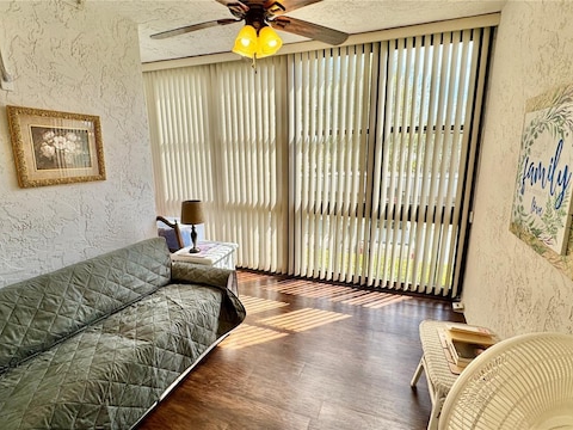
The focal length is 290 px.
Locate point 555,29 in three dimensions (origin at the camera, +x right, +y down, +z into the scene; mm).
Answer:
(1324, -913, 1436)

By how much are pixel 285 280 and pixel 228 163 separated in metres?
1.57

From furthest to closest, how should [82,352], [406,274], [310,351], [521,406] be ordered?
[406,274]
[310,351]
[82,352]
[521,406]

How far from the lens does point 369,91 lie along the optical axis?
2.84 metres

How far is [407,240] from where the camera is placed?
301cm

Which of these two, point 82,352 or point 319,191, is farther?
point 319,191

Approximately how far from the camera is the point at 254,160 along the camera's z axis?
339 centimetres

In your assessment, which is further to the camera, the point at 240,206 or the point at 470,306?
the point at 240,206

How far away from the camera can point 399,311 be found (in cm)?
281

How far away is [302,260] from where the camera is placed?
11.4 feet

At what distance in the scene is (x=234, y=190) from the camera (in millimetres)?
3568

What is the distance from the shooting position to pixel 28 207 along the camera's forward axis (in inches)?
70.3

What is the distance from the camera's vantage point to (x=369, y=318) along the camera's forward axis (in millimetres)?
2679

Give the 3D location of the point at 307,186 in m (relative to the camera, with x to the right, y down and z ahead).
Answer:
(0.23, -0.31, 3.25)

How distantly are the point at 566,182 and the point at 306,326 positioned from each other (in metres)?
2.02

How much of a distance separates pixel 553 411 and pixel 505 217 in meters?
1.72

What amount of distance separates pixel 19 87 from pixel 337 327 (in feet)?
9.16

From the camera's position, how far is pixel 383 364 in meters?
2.09

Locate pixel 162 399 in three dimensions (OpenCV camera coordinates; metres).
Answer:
(-0.77, 1.15, 1.81)

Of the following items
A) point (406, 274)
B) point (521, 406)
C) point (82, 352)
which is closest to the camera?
point (521, 406)

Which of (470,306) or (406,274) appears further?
(406,274)

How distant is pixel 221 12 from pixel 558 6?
2117mm

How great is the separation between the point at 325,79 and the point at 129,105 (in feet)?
6.07
